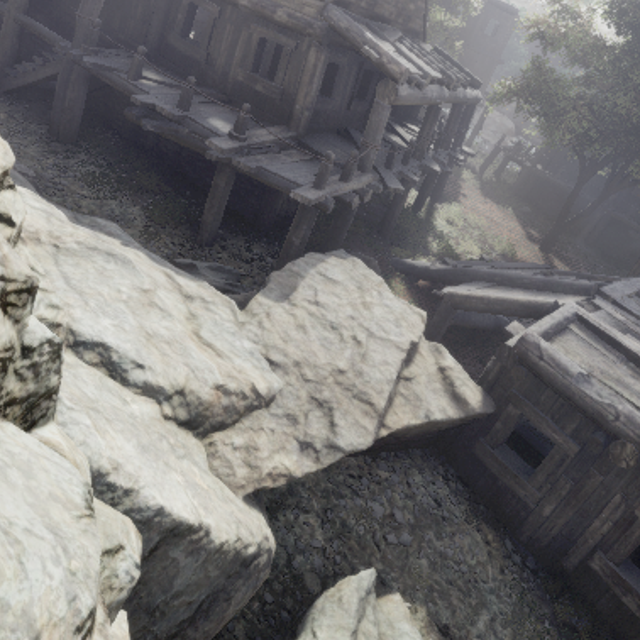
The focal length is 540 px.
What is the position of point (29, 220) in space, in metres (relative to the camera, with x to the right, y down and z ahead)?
(-4.40, -1.54, 8.21)

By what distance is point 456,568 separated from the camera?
8.66 m

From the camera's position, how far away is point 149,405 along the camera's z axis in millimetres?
5832

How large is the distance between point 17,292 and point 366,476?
753cm

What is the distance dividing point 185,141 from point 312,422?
7.40 m

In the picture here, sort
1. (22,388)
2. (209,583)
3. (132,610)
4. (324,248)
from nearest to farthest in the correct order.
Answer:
1. (22,388)
2. (132,610)
3. (209,583)
4. (324,248)

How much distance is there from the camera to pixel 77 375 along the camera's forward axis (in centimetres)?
534

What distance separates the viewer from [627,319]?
1179 cm

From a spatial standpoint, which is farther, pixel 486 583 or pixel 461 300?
pixel 461 300

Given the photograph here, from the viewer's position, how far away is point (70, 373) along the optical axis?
208 inches

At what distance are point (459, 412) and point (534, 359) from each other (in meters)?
1.53

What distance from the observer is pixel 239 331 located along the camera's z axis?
7.93m

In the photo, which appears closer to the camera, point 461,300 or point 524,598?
point 524,598

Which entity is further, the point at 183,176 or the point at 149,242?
the point at 183,176

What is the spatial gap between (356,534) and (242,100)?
406 inches

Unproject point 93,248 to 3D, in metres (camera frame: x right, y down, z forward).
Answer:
(-3.23, -1.07, 7.78)

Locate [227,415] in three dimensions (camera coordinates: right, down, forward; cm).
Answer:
(-108, 108, 665)

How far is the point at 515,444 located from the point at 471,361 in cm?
261

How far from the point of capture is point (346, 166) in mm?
11446

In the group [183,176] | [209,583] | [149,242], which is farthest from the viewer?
[183,176]

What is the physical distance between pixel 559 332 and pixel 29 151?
478 inches

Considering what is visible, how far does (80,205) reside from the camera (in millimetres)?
11572

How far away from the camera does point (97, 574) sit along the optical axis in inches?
83.9
